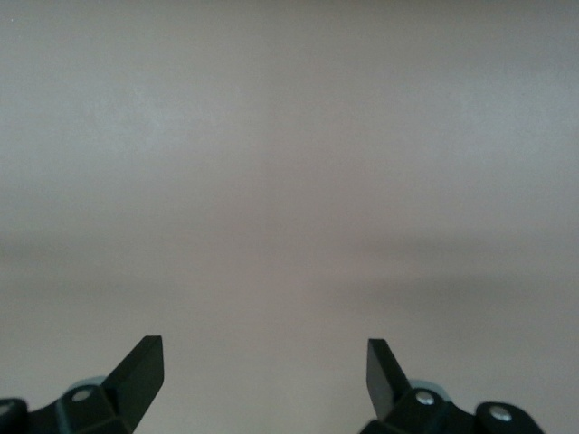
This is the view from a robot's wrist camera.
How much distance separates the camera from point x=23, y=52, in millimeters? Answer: ~515 millimeters
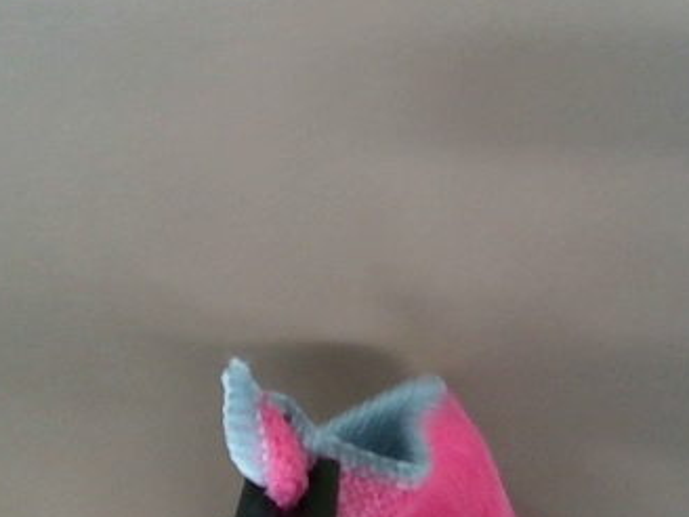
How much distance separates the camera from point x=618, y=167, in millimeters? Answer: ~209 millimeters
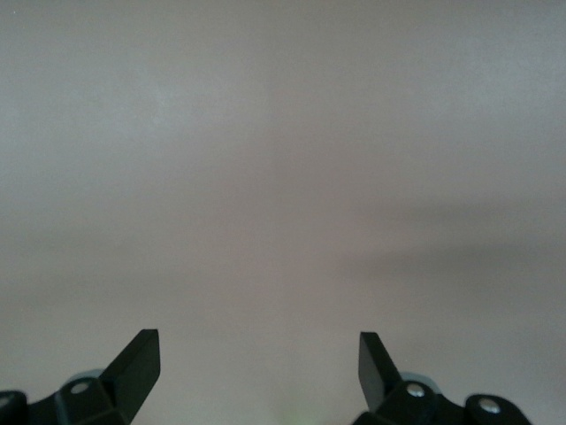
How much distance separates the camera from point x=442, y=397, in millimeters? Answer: ~105 millimeters
